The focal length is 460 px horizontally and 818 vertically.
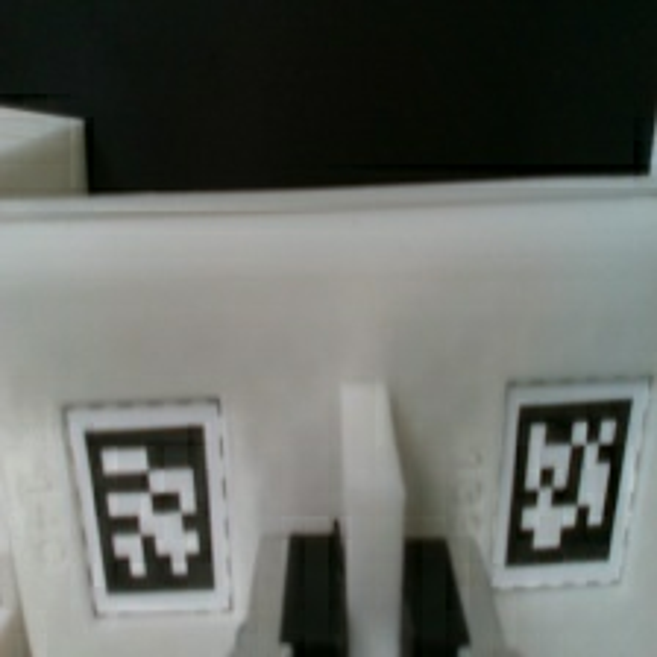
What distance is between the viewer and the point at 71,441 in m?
0.109

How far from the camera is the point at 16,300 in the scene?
0.101m

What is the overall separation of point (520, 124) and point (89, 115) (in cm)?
12.2

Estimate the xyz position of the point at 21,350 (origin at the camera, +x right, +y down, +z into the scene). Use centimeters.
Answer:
(-6.9, 0.3, 10.4)

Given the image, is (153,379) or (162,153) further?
(162,153)

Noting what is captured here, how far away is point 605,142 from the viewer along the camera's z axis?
0.131 meters

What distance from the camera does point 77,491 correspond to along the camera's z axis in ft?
0.366

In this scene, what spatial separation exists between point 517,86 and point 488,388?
5.2 centimetres

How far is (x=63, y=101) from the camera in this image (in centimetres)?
13.2

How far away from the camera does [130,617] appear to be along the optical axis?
0.120 m

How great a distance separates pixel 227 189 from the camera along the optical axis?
0.136m

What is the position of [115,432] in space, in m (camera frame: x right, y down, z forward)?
(-0.051, 0.014, 0.108)

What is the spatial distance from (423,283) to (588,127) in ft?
0.209

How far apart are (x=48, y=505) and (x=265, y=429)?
2.13 inches

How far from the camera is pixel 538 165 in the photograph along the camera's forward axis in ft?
0.435

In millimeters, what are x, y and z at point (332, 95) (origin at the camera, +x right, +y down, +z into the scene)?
(0, -36, 130)

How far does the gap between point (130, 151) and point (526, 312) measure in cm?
11.0

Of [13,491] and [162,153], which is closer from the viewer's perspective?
[13,491]

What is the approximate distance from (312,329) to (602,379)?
6.8cm

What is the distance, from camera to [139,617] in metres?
0.120
